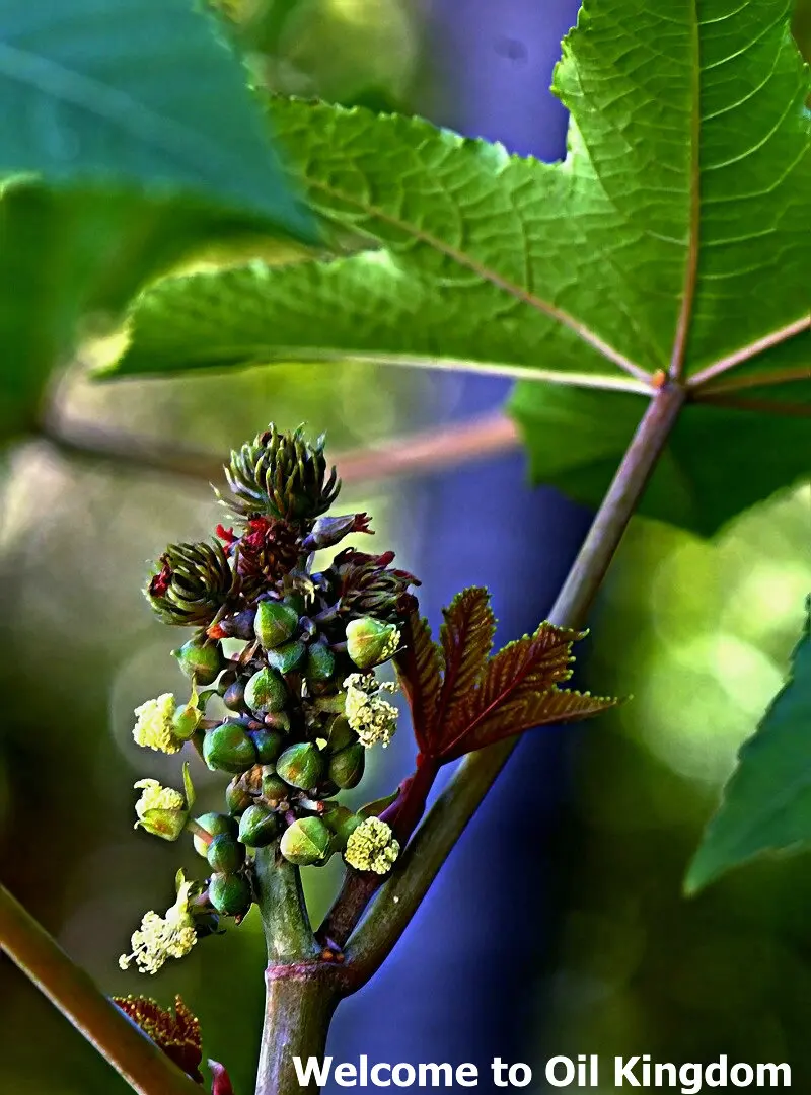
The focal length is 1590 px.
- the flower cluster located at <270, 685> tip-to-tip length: 0.089 m
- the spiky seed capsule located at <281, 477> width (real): 0.019 m
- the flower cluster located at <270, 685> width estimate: 0.037 m
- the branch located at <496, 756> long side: 0.119 m
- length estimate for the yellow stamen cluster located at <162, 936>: 0.017 m
